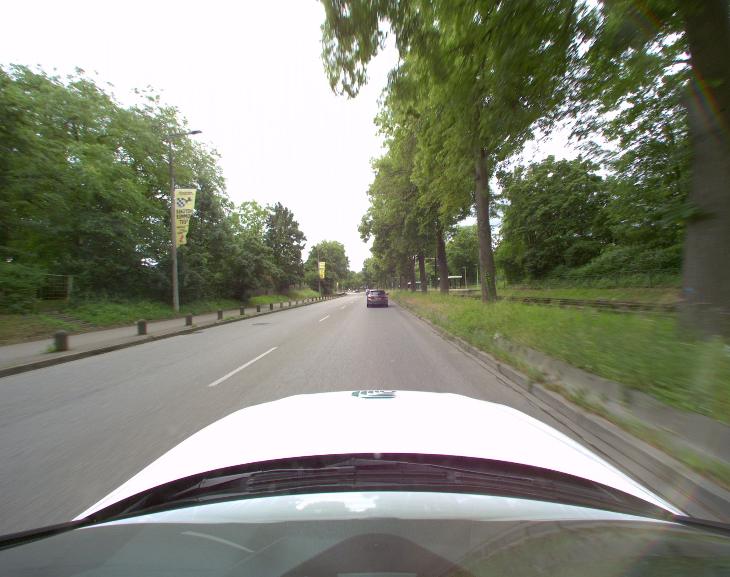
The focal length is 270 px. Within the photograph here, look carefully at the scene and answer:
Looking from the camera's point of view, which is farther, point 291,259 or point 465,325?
point 291,259

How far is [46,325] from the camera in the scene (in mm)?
10098

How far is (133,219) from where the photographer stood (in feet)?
49.4

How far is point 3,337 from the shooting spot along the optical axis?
8.67 m

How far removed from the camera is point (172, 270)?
1654 cm

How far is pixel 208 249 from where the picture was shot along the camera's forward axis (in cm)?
2006

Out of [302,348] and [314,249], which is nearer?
[302,348]

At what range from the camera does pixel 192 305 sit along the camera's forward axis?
18.4m

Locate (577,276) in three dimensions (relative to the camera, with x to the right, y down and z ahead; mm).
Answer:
(19011, -924, 25025)

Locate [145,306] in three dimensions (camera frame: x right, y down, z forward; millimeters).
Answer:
(-12192, 1072, 14819)

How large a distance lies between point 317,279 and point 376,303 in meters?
39.8

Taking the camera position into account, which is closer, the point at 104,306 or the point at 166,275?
the point at 104,306

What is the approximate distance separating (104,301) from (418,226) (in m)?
17.2

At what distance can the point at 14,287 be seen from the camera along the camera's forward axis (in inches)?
397

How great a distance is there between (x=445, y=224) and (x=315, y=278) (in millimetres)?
47562

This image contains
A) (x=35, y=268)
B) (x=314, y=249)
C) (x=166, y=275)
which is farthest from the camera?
(x=314, y=249)

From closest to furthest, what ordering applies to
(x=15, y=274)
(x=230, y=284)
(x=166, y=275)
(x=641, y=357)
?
(x=641, y=357)
(x=15, y=274)
(x=166, y=275)
(x=230, y=284)

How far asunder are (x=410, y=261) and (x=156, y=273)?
84.4 ft

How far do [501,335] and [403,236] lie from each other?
13.5m

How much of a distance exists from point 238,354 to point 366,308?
15.7m

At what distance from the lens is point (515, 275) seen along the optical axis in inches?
1476

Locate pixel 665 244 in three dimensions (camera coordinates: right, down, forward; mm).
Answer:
(22472, -3191, 20744)

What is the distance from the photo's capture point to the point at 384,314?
633 inches
